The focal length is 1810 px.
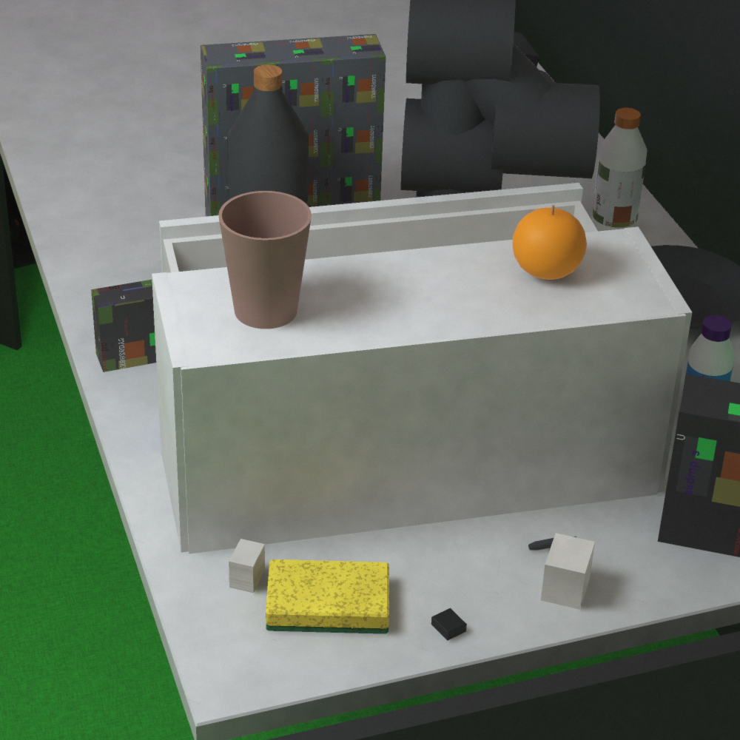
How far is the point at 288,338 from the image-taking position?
1.680 meters

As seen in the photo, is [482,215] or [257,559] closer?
[257,559]

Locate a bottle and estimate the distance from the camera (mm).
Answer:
[620, 174], 2203 mm

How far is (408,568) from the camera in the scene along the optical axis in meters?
1.763

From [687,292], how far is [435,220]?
1.296 ft

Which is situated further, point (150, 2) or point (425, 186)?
point (150, 2)

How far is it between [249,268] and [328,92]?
0.449 m

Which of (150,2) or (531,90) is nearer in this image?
(531,90)

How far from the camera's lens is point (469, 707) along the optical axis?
1.434m

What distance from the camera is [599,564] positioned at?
5.827 feet

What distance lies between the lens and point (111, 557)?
9.408 ft

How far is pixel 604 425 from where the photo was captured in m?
1.790

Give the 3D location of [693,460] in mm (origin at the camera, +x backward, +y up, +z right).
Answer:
(-1735, -87, 310)

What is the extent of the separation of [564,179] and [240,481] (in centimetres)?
82.2

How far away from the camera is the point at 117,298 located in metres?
1.964

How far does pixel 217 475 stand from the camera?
1720 mm

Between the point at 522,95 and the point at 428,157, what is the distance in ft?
0.408

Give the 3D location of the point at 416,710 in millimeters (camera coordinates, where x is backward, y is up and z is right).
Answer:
(-1430, -269, 37)
